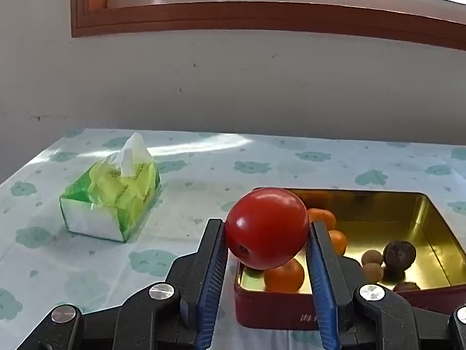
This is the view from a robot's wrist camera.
> From the viewpoint of someone standing in front of the camera but facing away from the lens, on which side, right or left, does the red tomato at pixel (268, 224) sit relative to the green tissue pack?
Right
> In the picture, is moving to the green tissue pack from the centre a move towards or away from the left edge?
Towards
> Does the red tomato at pixel (268, 224) fail to be farther from the lens than the green tissue pack?
Yes
> Scanned at equal distance, which of the green tissue pack or the red tomato at pixel (268, 224) would fill fewer pixels of a time-of-flight sensor's image?
The red tomato
> If each were laid down on its own shelf, which would need the longer shelf, the red tomato at pixel (268, 224) or the green tissue pack?
The green tissue pack
> Someone ordered these by distance from the lens, farthest first: the green tissue pack, then the red tomato at pixel (268, 224). Is that correct or wrong?
Correct
